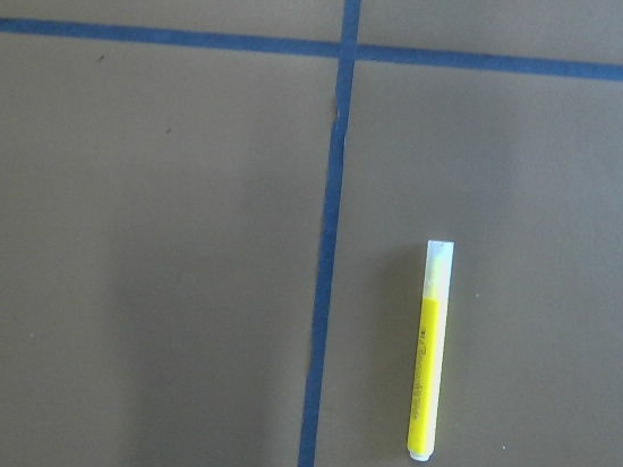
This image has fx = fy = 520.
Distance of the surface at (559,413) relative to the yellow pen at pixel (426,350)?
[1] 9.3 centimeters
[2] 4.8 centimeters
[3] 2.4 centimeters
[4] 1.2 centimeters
[1] 9.3 centimeters
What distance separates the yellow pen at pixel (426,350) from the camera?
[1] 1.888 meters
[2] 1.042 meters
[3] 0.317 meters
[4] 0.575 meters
[3] 0.317 meters
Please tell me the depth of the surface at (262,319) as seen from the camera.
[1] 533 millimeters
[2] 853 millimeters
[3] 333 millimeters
[3] 333 millimeters
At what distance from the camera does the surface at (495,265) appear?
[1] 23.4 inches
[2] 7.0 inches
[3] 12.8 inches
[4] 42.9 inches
[3] 12.8 inches
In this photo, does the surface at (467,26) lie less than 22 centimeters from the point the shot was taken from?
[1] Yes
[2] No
[2] No
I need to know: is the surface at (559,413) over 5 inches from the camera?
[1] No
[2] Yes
[2] Yes
